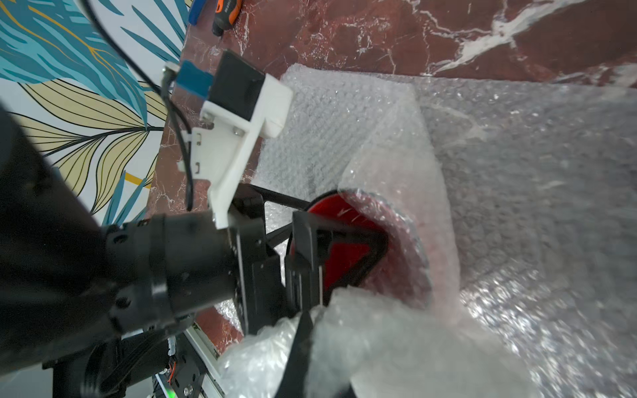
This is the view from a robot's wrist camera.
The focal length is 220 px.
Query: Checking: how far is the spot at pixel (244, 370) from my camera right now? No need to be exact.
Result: 9 cm
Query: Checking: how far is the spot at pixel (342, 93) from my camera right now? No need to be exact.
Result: 24 cm
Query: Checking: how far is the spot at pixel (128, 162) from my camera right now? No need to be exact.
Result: 52 cm
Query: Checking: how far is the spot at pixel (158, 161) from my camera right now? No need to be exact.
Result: 50 cm
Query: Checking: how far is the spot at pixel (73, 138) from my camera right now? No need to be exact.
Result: 44 cm
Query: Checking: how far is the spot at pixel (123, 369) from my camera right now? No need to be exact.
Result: 29 cm
